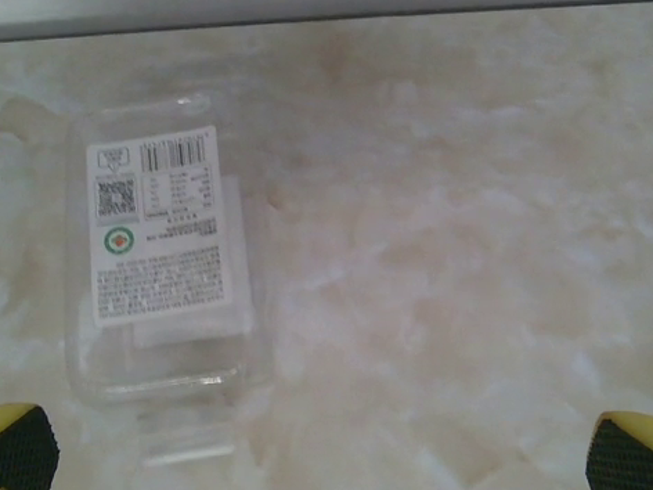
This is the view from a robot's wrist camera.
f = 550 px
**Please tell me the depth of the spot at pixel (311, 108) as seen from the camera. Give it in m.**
0.309 metres

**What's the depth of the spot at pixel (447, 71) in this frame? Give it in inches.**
12.4 inches

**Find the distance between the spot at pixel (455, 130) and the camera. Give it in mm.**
303 millimetres

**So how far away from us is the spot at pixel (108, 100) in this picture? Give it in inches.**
12.4 inches

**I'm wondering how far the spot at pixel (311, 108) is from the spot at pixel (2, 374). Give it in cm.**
21.4 centimetres

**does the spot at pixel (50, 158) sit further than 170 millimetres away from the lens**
yes

